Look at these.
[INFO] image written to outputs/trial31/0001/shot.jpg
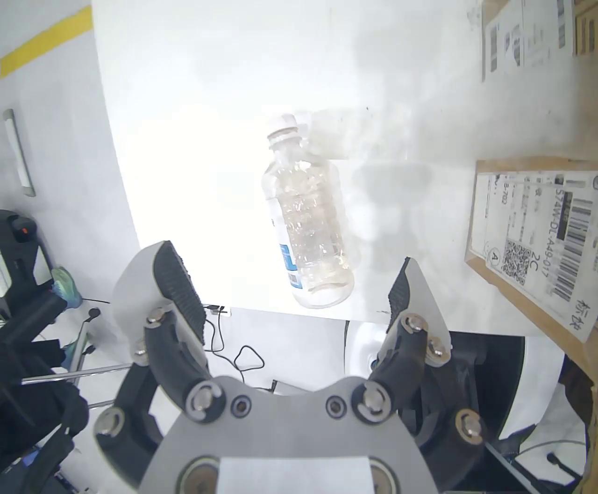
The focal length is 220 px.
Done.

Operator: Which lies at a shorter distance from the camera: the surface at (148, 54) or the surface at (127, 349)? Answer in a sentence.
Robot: That would be the surface at (148, 54).
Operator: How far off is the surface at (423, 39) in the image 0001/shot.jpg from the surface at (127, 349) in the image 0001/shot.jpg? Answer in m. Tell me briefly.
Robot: Approximately 1.955 m.
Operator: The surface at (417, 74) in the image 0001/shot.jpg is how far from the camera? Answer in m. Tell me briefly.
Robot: Approximately 0.187 m.
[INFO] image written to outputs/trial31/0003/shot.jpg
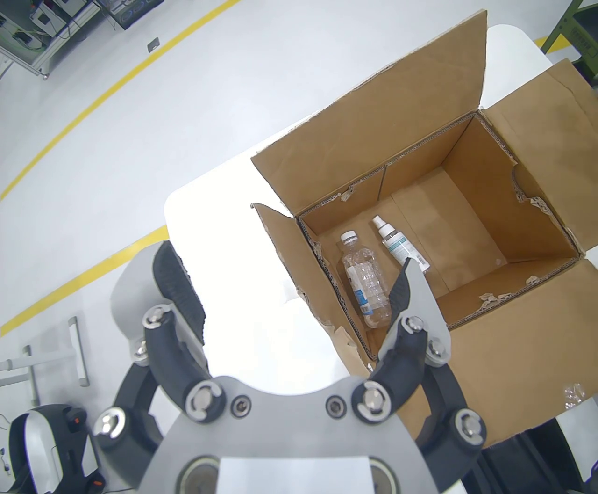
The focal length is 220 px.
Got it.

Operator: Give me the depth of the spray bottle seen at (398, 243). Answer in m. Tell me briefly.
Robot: Maybe 0.422 m.
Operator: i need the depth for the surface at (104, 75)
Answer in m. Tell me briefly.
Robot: 1.802 m from the camera.
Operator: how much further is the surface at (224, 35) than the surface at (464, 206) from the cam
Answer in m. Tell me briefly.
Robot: by 1.052 m
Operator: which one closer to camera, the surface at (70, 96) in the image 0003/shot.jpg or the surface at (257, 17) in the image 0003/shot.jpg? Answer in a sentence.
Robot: The surface at (257, 17) in the image 0003/shot.jpg is closer.
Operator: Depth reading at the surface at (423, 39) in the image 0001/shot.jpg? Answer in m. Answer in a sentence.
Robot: That's 0.177 m.
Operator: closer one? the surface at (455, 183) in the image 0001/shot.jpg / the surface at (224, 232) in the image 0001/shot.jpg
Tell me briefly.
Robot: The surface at (455, 183) in the image 0001/shot.jpg.
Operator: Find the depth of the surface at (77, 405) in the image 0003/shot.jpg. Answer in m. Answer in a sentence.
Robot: It's roughly 1.385 m from the lens.
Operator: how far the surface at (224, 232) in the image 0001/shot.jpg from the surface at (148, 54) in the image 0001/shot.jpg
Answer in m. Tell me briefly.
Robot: Straight line: 0.216 m.
